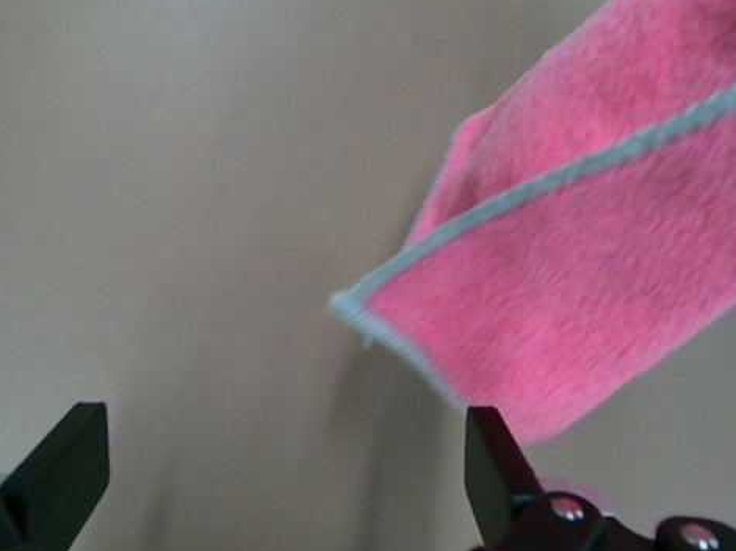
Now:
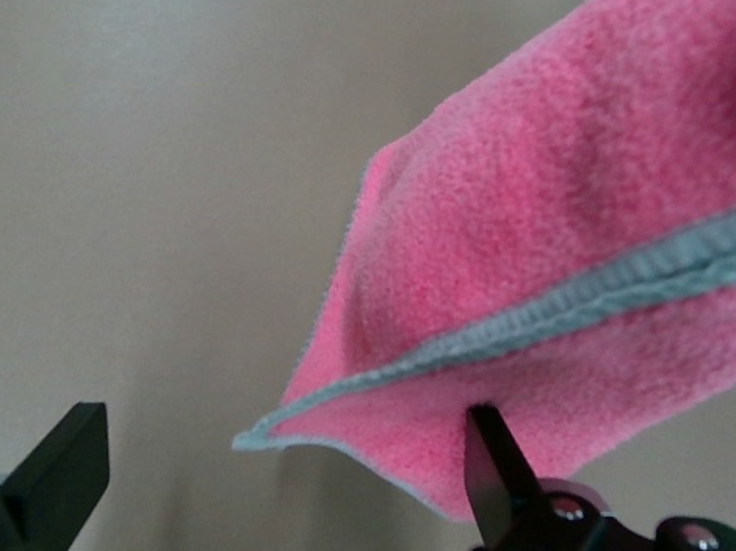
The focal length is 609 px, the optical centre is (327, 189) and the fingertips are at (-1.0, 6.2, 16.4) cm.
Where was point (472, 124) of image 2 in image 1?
[608, 12]
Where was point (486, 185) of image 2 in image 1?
[624, 50]
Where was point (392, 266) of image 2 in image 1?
[517, 139]
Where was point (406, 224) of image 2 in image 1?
[533, 105]
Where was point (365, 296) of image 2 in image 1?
[483, 175]
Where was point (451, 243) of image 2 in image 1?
[583, 106]
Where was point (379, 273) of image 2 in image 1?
[502, 150]
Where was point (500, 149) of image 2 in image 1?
[642, 18]
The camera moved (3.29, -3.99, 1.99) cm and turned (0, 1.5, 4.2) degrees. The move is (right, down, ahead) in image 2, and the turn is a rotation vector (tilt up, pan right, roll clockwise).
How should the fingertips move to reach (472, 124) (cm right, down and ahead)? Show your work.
Same point in image 1: (608, 12)
Lens distortion: small
Corrected for the turn = (608, 12) rotated by (0, -1.5, -4.2) degrees = (575, -5)
Parallax in y = -5 - 124 = -129 px
Pixels from centre = -5 - 189 = -194 px
Depth = (focal length × move down - pixels from centre × move ahead) / parallax = (609 × (-3.99) - (-194) × 1.99) / (-129) = (-2429.91 - (-386.06)) / (-129) = -2043.85 / (-129) = 15.8 cm
Right of the camera = (x - centre x) × depth / focal length = (472 - 327) × 15.8 / 609 = 3.8 cm
Down from the camera = (y - centre y) × depth / focal length = (124 - 189) × 15.8 / 609 = -1.7 cm
From the fingertips = (right, down, depth) - fingertips = (3.8, -1.7, 15.8) - (-1.0, 6.2, 16.4) = (4.8, -7.9, -0.6) cm
Is that point where the fingertips would close? no
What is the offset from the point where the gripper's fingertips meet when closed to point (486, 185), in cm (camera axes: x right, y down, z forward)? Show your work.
Same point in image 1: (624, 50)
Lens distortion: small
Corrected for the turn = (624, 50) rotated by (0, -1.5, -4.2) degrees = (594, 31)
Parallax in y = 31 - 185 = -154 px
Pixels from centre = 31 - 189 = -158 px
Depth = (focal length × move down - pixels from centre × move ahead) / parallax = (609 × (-3.99) - (-158) × 1.99) / (-154) = (-2429.91 - (-314.42)) / (-154) = -2115.49 / (-154) = 13.7 cm
Right of the camera = (x - centre x) × depth / focal length = (486 - 327) × 13.7 / 609 = 3.6 cm
Down from the camera = (y - centre y) × depth / focal length = (185 - 189) × 13.7 / 609 = -0.1 cm
From the fingertips = (right, down, depth) - fingertips = (3.6, -0.1, 13.7) - (-1.0, 6.2, 16.4) = (4.6, -6.3, -2.7) cm
Is that point where the fingertips would close? no
